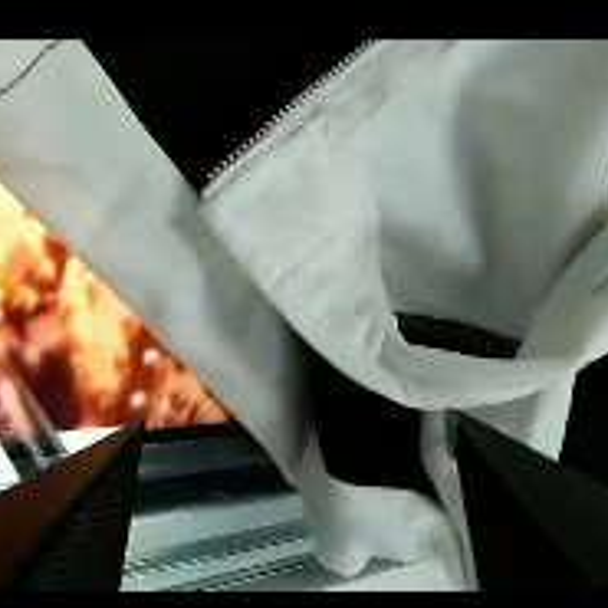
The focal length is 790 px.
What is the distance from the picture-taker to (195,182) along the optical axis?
0.221 meters

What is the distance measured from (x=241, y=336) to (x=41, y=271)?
0.065 meters

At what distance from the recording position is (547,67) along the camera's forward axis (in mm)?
258

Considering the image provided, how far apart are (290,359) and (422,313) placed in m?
0.051

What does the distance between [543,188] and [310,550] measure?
0.157 meters

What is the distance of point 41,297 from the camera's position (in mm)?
209

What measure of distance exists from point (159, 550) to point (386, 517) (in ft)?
0.251

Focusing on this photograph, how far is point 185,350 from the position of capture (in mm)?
235

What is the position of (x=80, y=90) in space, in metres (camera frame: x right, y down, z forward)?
(-0.054, -0.052, 0.191)

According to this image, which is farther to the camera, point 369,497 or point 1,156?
point 369,497

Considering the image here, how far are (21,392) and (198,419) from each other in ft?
0.193

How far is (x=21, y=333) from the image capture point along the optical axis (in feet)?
0.686

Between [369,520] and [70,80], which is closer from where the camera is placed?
[70,80]

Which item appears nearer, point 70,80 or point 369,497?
point 70,80

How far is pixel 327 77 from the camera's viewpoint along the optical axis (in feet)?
0.751

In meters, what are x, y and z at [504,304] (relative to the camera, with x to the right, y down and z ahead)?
(0.068, 0.000, 0.270)

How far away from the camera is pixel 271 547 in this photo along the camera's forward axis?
11.26 inches

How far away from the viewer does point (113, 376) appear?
229mm

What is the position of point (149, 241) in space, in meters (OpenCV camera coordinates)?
(-0.042, -0.017, 0.216)

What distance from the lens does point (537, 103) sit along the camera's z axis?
259mm

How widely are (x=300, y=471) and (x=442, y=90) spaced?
0.443ft
